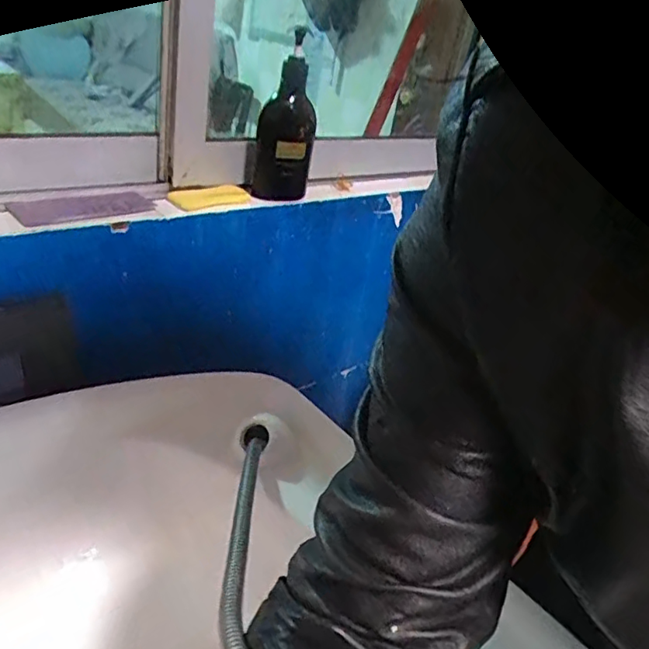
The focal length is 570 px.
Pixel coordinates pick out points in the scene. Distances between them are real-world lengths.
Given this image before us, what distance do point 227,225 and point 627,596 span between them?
555mm

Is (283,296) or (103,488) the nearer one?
(103,488)

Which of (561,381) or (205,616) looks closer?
(561,381)

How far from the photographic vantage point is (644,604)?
22.2 cm

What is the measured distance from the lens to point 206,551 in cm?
56.6

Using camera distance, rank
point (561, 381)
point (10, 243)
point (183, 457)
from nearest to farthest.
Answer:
point (561, 381) < point (10, 243) < point (183, 457)

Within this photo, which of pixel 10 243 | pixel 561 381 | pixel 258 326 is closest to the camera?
pixel 561 381

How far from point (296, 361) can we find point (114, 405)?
350mm

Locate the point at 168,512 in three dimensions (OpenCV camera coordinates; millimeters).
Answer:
(-157, 189, 568)

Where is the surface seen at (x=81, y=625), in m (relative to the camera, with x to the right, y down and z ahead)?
(-0.220, 0.273, 0.514)

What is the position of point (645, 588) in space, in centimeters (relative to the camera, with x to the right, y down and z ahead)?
(12.4, 10.2, 22.0)

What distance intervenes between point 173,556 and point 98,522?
0.264 ft

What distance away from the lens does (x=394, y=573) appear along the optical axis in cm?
25.4

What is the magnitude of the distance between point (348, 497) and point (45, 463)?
0.378 meters

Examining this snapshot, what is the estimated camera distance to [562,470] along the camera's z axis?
0.781ft

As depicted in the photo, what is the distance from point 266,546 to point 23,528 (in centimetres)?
21.9

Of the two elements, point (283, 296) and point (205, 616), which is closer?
point (205, 616)

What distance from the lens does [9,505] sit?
1.662 feet

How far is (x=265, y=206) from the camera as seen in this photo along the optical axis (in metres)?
0.701

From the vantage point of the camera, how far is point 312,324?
2.828 feet

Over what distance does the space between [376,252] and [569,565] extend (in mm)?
666

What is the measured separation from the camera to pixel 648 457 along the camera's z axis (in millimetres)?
188

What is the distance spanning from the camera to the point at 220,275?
2.335ft
